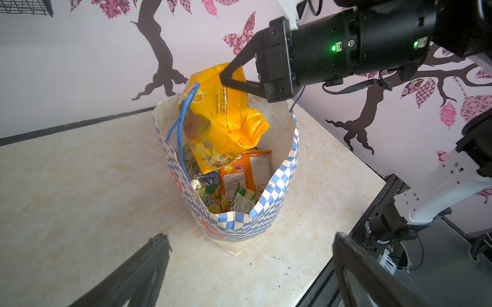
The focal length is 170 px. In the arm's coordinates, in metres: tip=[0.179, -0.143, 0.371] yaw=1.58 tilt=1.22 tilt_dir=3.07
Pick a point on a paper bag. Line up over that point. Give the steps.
Paper bag: pixel (239, 225)
Spot straight below the gripper: (213, 295)
Gap right in the image ≈ 0.013 m
Gap up in the image ≈ 0.052 m
Image right, in the arm's axes = (cos(yaw), sin(yaw)) = (cos(1.58), sin(1.58)) = (-0.009, 1.000)
Image up, in the arm's axes = (-sin(yaw), cos(yaw)) = (-1.000, -0.009)
Move = gap right * image right + gap up * image up = 0.013 * (-0.009, 1.000) + 0.052 * (-1.000, -0.009) = (-0.052, 0.013) m
New position = tip + move = (0.179, -0.143) + (-0.052, 0.013) = (0.127, -0.130) m
Length of the move = sqrt((-0.052)^2 + 0.013^2) = 0.054 m
Already lined up (within 0.02 m)? 0.054 >= 0.02, so no
